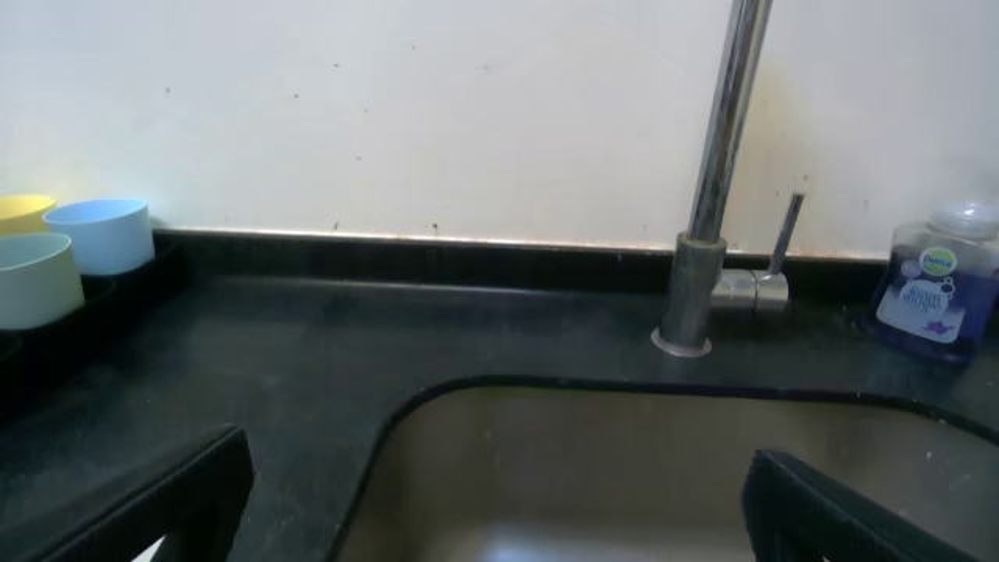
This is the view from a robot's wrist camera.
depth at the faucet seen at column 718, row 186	37 cm.
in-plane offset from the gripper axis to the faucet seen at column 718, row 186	Right: 16 cm and down: 4 cm.
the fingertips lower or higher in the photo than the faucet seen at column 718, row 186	Lower.
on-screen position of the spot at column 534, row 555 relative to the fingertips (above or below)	Below.
